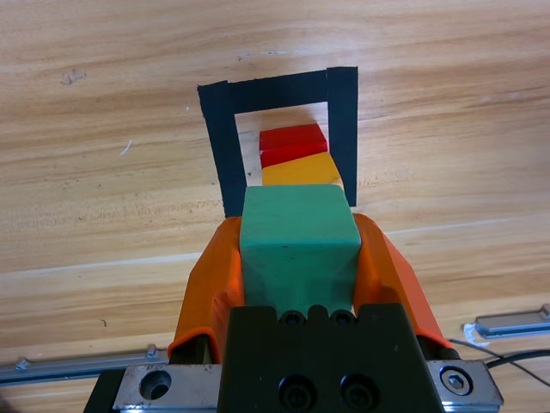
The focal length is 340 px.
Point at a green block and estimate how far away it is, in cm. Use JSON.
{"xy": [301, 240], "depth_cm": 11.4}
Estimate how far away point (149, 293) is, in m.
0.30
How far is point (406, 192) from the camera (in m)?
0.26
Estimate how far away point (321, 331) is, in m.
0.07
